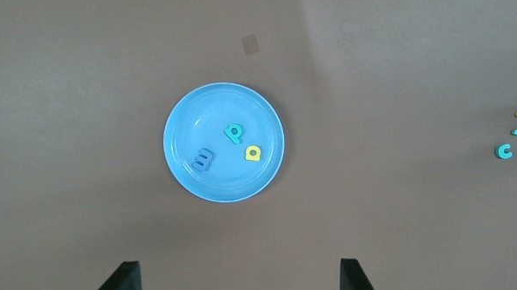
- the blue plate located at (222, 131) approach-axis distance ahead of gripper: 40.8 cm.
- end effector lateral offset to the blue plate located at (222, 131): Left by 5.9 cm.
